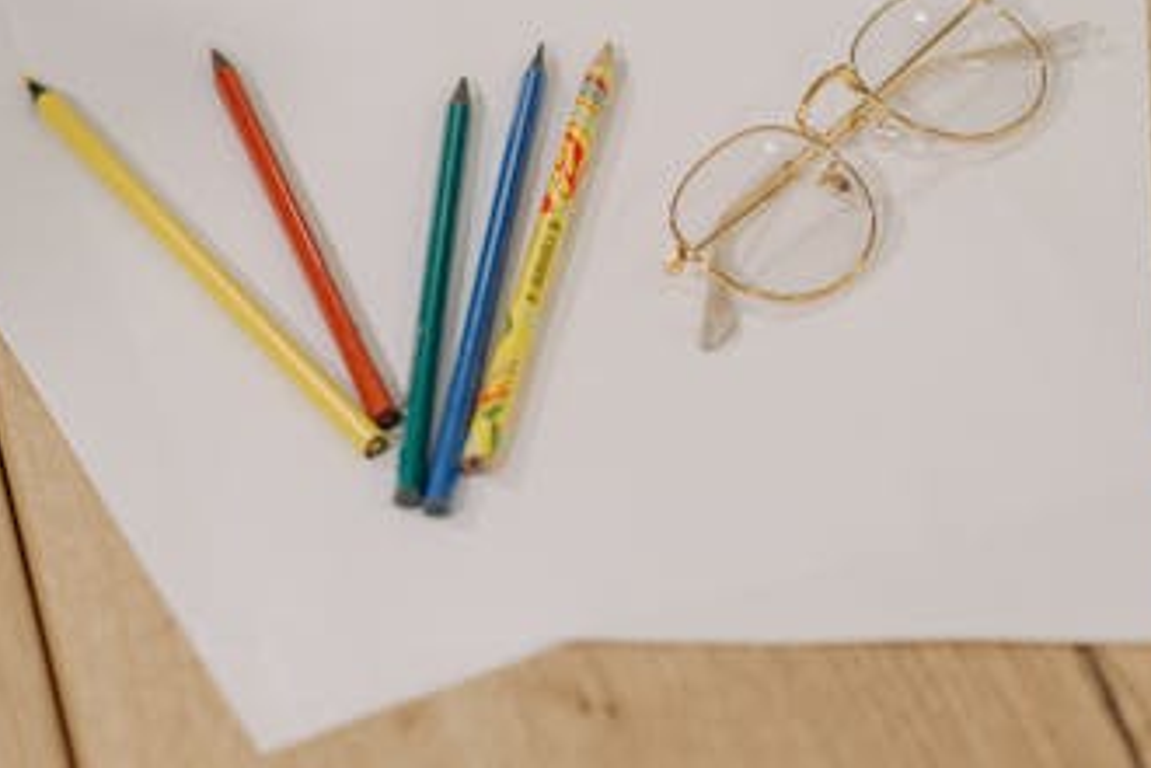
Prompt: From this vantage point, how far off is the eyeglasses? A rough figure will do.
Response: 95 cm

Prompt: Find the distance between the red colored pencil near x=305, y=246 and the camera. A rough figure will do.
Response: 92 cm

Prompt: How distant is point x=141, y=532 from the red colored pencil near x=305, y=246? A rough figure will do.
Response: 11 cm

